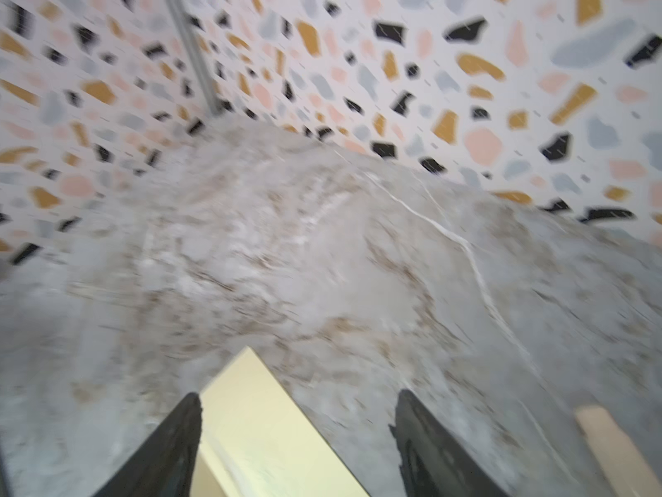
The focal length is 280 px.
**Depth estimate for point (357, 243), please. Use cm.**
46.2 cm

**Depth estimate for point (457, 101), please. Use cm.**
46.0 cm

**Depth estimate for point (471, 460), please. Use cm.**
7.0 cm

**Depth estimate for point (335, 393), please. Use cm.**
33.7 cm

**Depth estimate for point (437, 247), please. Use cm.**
44.7 cm

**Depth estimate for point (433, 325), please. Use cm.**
37.7 cm

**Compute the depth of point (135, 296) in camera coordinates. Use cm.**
43.4 cm

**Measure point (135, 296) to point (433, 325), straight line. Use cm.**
46.3 cm

